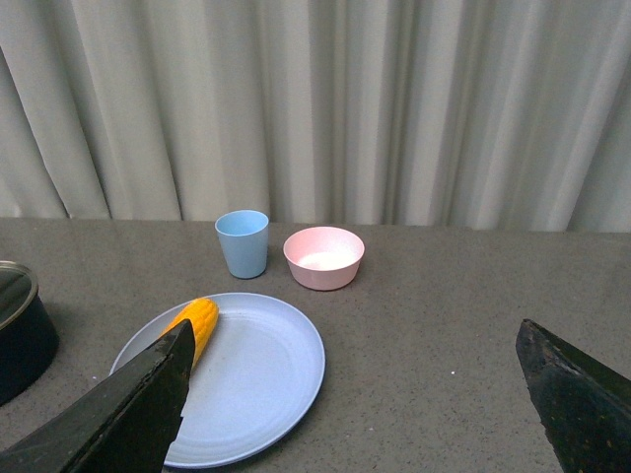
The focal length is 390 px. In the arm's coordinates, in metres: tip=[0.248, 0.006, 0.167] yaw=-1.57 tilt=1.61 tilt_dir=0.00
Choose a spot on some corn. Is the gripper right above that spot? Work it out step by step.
Corn: at (202, 310)
Where the gripper would land: below the picture
Error right in the picture ≈ -0.151 m
Error up in the picture ≈ 0.298 m
Picture right, in the arm's axes = (cos(yaw), sin(yaw)) = (cos(-1.57), sin(-1.57)) = (0.001, -1.000)
Picture up, in the arm's axes = (-sin(yaw), cos(yaw)) = (1.000, 0.001)
Move = error right × picture right + error up × picture up = -0.151 × (0.001, -1.000) + 0.298 × (1.000, 0.001) = (0.298, 0.151) m
Target = tip + move = (0.248, 0.006) + (0.298, 0.151) = (0.546, 0.157) m
Length of the move = √(0.298² + 0.151²) = 0.334 m
Lined up (within 0.02 m)? 0.334 ≥ 0.02, so no
